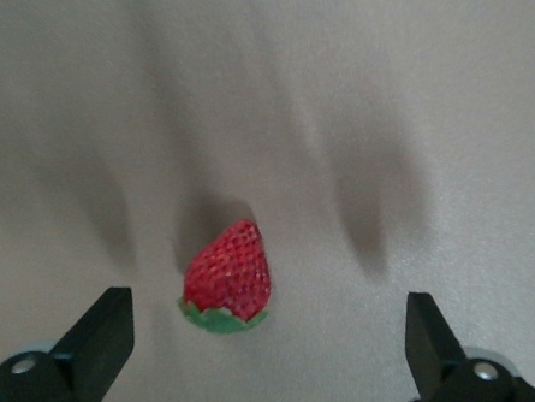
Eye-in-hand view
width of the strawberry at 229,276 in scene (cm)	3
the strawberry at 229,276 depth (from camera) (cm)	15
